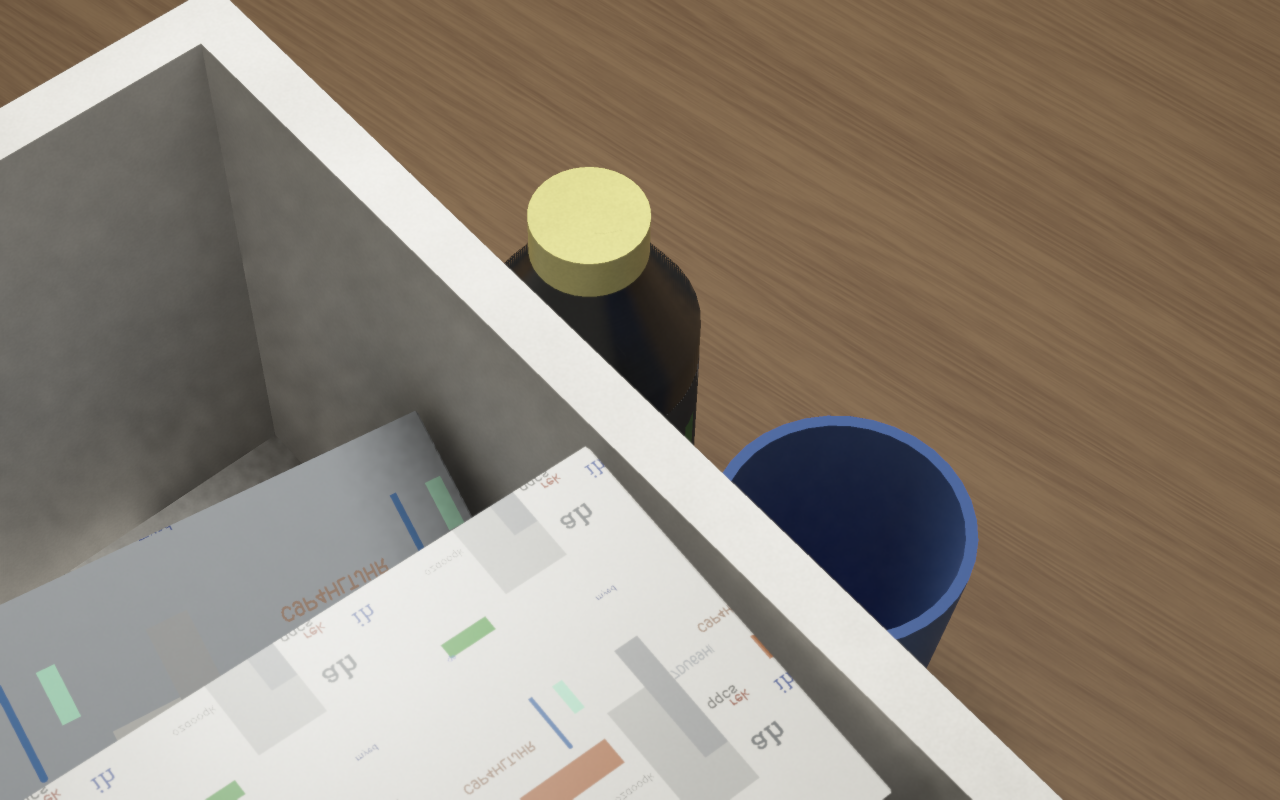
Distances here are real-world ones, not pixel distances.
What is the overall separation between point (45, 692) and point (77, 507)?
150 mm

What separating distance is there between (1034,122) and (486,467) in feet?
0.932

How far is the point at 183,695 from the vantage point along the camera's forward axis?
0.554 metres

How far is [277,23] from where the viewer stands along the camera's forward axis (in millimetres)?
825

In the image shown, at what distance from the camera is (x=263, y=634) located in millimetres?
567

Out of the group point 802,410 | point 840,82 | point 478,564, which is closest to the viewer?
point 478,564

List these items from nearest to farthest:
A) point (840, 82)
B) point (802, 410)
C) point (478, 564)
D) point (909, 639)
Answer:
1. point (478, 564)
2. point (909, 639)
3. point (802, 410)
4. point (840, 82)

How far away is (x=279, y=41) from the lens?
821 millimetres

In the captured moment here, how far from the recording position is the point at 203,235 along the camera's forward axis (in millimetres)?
642

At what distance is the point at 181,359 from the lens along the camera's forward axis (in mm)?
672

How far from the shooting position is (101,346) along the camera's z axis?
0.644 m

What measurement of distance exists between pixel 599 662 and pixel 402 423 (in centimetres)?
12.2

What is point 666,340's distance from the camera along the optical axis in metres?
0.625

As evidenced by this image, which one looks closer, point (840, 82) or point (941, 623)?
point (941, 623)

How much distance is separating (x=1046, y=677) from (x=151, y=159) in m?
0.281

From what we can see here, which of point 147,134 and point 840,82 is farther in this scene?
point 840,82

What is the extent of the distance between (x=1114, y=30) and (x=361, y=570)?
36.9 cm

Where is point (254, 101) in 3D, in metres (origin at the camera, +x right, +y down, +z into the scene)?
(-0.090, -0.070, 0.585)

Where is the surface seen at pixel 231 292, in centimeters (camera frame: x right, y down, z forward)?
(-10.9, -2.9, 66.7)

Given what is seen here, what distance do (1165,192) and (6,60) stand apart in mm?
376

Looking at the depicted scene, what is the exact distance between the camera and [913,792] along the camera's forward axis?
50.5cm

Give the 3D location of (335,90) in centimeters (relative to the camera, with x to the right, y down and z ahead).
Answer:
(-9.9, -10.0, 80.9)
